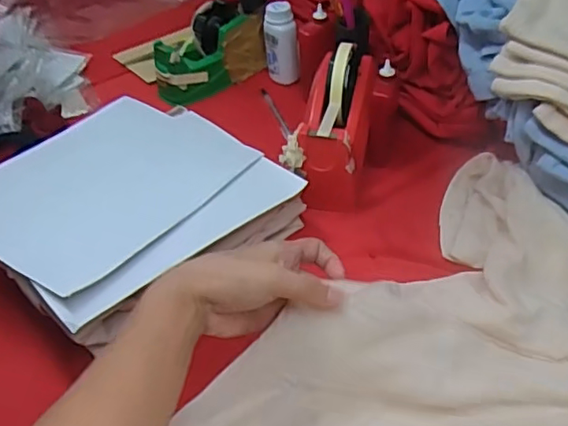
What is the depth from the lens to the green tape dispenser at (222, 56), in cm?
76.4
